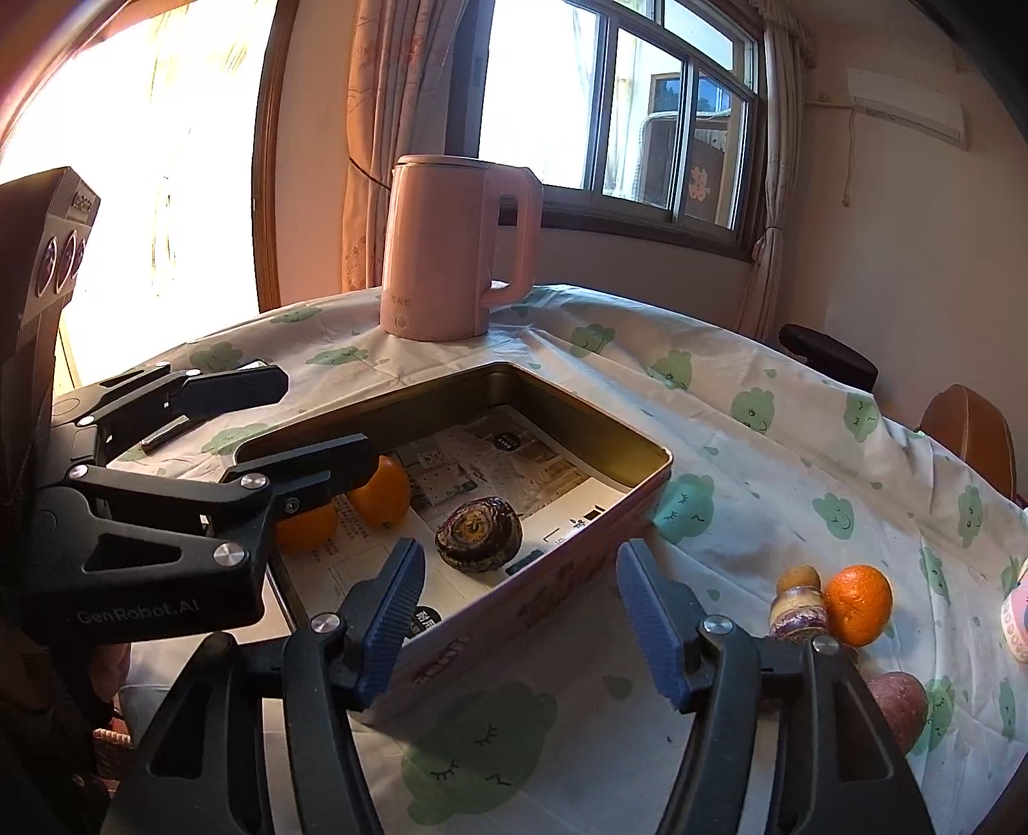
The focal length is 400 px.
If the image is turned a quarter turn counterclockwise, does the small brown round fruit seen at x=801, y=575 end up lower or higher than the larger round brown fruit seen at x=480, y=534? higher
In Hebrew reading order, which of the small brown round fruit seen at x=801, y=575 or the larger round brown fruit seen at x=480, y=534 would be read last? the larger round brown fruit
